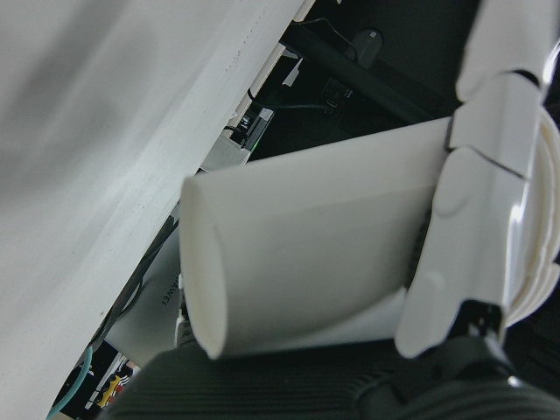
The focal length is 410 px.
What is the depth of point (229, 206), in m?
0.108
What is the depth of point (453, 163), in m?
0.104
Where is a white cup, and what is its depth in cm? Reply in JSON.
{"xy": [306, 236], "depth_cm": 10.5}
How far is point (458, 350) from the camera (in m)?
0.090
